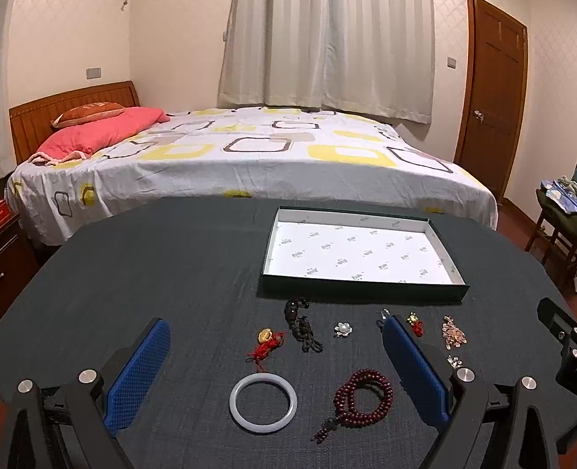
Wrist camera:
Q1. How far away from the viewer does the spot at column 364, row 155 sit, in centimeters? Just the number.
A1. 76.8

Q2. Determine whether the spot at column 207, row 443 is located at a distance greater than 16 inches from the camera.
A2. no

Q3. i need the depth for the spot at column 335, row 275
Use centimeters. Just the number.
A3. 40.6

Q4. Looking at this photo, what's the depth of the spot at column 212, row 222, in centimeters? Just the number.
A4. 55.5

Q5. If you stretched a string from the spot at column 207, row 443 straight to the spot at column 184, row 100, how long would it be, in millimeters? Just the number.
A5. 2292

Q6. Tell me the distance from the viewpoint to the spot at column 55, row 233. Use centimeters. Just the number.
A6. 77.2

